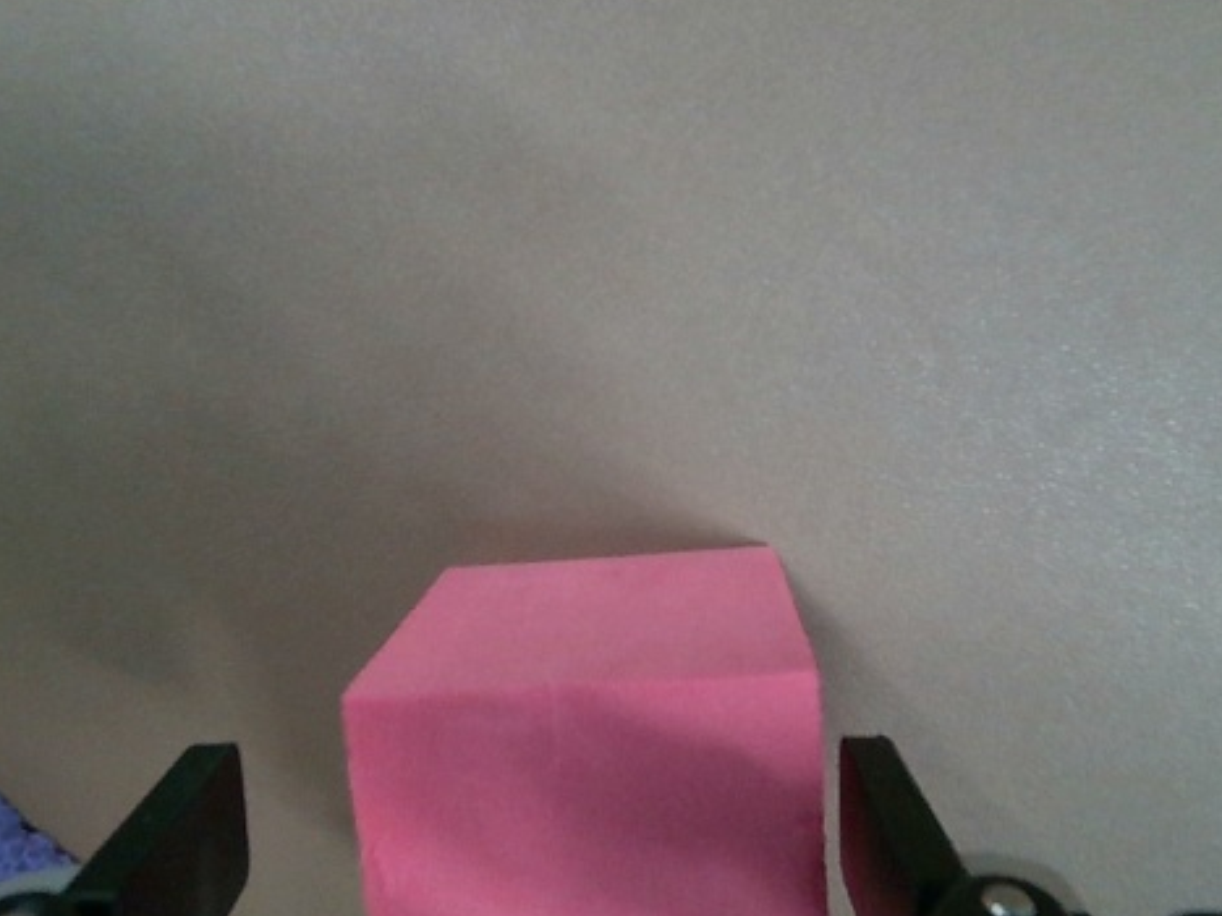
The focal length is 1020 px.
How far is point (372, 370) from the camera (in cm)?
18.2
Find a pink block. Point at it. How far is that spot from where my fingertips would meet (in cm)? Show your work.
Where the fingertips would meet: pixel (543, 752), depth ~ 16.4 cm
Pink block: pixel (584, 739), depth ~ 12.4 cm
Ahead = object depth - fingertip depth = 12.4 - 16.4 = -4.0 cm
Right of the fingertips ~ 0.8 cm
Down from the fingertips ~ -1.6 cm
Straight-line distance = sqrt(ahead**2 + right**2 + down**2) = sqrt((-4.0)**2 + 0.8**2 + (-1.6)**2) = 4.4 cm
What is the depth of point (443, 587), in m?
0.17
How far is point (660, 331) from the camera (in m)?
0.18
